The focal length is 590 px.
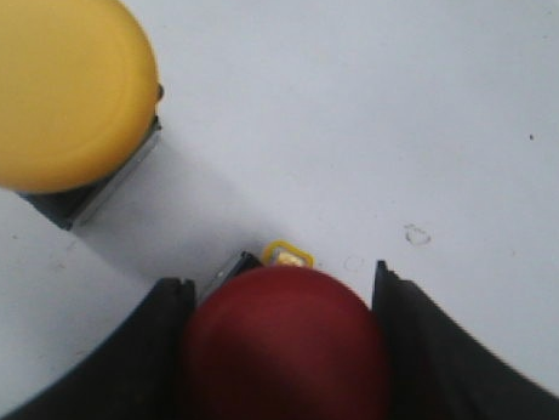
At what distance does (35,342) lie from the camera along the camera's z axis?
0.164 metres

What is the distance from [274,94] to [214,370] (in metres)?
0.106

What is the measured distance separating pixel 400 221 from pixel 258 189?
0.156 ft

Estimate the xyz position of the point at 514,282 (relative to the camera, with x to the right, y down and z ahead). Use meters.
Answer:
(0.078, 0.024, 0.200)

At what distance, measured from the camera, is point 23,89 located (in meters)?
0.096

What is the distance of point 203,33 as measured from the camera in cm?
18.1

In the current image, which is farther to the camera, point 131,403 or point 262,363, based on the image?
point 262,363

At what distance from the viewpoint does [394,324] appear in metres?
0.113

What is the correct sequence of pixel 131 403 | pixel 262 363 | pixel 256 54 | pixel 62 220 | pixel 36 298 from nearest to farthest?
pixel 131 403 < pixel 262 363 < pixel 62 220 < pixel 36 298 < pixel 256 54

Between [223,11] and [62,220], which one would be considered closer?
[62,220]

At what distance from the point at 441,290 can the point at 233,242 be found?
70 mm

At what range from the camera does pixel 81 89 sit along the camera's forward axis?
3.87 inches

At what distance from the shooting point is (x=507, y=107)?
20.5 centimetres

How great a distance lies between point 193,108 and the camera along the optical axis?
0.179 m

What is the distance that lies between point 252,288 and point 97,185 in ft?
0.179

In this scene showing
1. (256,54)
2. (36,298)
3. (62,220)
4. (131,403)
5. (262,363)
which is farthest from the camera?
(256,54)

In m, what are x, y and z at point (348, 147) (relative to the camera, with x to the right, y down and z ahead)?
(0.022, -0.020, 0.190)

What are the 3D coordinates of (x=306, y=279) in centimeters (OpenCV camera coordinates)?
(0.5, 1.2, 10.6)

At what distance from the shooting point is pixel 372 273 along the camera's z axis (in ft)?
0.618

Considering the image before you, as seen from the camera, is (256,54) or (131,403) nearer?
(131,403)

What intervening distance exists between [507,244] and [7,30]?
16.5cm

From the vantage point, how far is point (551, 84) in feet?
0.689
